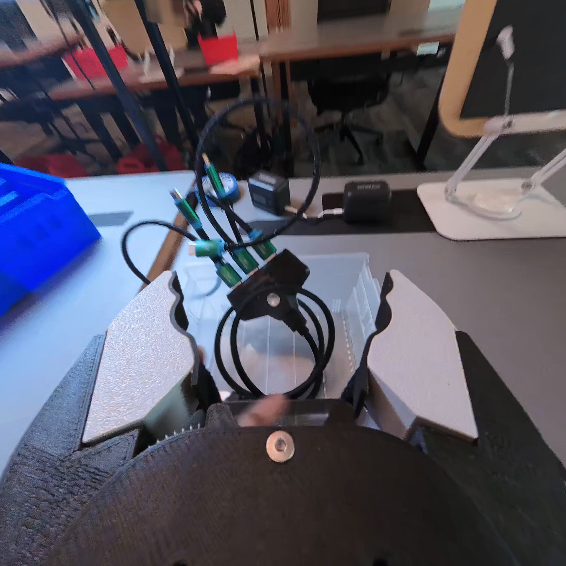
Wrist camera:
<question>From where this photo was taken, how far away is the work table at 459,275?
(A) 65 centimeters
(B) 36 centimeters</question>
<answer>(B)</answer>
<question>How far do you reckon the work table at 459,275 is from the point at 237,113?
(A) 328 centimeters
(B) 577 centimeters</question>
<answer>(A)</answer>
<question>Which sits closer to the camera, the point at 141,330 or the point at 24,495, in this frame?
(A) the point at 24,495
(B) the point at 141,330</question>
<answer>(A)</answer>
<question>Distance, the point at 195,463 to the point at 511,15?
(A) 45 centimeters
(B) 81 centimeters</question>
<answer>(A)</answer>
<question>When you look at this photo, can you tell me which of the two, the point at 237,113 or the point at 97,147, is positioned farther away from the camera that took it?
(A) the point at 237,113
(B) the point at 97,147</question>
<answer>(A)</answer>
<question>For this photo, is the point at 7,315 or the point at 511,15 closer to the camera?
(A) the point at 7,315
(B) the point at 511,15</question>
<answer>(B)</answer>
